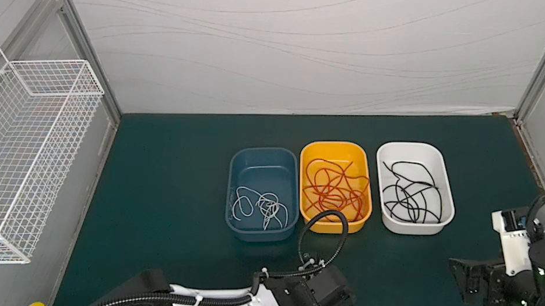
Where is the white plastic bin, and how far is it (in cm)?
(417, 197), 104.8 cm
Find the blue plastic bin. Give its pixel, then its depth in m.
(263, 184), 1.082 m
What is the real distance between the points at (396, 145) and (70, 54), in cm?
83.3
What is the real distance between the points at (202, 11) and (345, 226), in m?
0.632
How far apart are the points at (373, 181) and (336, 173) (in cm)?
11.9
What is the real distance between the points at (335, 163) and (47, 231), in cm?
67.9
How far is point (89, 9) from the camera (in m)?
1.001
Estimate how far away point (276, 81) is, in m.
1.163
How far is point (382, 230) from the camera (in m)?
0.995
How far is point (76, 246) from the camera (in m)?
0.971
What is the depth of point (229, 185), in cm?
99.9
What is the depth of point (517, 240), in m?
0.604
